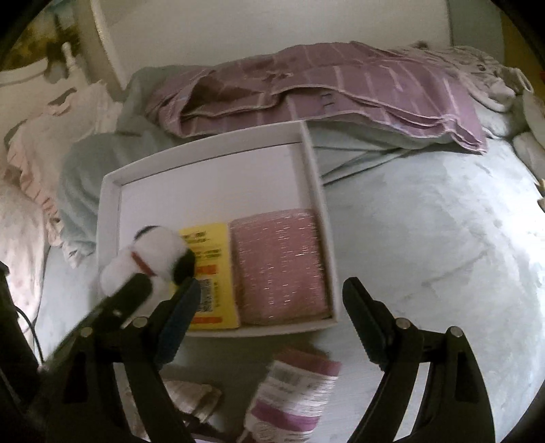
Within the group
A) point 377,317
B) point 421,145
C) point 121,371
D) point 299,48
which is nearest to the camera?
point 377,317

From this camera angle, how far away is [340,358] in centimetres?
14.7

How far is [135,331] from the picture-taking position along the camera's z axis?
0.200ft

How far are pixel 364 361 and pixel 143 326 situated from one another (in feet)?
0.559

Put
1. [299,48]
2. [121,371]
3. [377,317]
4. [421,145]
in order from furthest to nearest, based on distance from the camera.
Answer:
1. [299,48]
2. [421,145]
3. [121,371]
4. [377,317]

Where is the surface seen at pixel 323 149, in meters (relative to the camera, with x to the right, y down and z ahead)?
(0.063, -0.090, 0.234)

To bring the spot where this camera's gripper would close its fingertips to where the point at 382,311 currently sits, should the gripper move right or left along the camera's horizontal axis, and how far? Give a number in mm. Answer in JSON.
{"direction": "right", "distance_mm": 48}

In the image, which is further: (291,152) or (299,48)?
(299,48)

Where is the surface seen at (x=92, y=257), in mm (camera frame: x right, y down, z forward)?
(-339, 62, 287)

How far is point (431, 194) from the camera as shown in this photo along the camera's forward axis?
0.756 ft

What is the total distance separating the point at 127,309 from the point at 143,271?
0.114 ft

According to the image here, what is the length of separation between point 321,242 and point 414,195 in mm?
172

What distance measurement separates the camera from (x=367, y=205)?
24.2cm

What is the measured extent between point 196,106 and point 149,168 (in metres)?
0.102

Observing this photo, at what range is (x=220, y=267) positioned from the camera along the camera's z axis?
183 millimetres

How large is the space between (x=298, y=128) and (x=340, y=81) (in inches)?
3.67

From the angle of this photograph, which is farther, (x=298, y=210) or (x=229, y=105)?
(x=229, y=105)

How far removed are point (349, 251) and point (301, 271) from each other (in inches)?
2.72

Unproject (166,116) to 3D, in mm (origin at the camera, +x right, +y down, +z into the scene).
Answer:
(-136, -142, 224)

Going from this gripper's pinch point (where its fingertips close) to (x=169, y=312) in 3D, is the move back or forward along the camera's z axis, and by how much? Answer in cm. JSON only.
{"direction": "back", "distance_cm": 5.3}

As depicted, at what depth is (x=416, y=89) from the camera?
0.719ft

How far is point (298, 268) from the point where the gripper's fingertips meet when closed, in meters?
0.051

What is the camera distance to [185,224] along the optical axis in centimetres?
22.0

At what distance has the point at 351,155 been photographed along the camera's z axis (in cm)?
25.2

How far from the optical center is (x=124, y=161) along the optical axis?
24.1 cm

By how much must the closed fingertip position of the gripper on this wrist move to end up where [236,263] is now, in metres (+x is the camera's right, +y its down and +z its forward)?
(-0.031, -0.001, 0.057)
